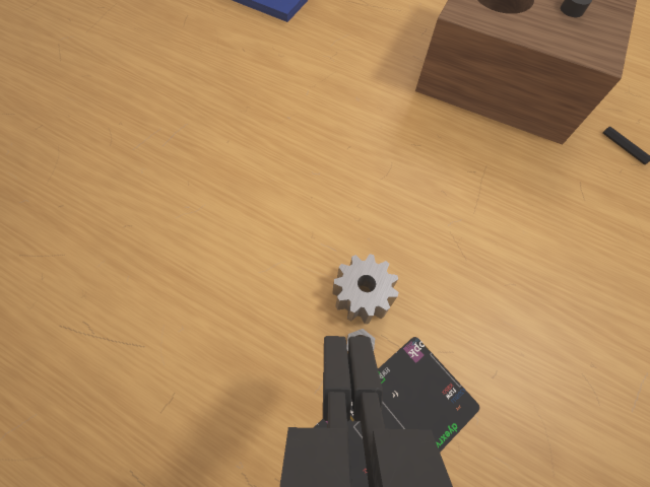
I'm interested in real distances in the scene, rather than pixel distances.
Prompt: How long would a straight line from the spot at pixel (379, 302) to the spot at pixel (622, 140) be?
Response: 0.249 m

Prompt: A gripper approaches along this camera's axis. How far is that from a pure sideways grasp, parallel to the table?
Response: 64 degrees

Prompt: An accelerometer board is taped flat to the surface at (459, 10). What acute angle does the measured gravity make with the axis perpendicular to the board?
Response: 0 degrees

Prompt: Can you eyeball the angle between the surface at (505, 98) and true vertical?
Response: 0 degrees

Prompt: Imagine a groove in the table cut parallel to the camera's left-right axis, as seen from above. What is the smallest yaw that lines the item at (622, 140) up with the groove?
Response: 53 degrees

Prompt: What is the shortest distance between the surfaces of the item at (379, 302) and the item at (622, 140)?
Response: 0.226 m

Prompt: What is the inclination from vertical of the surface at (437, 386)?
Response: 90 degrees

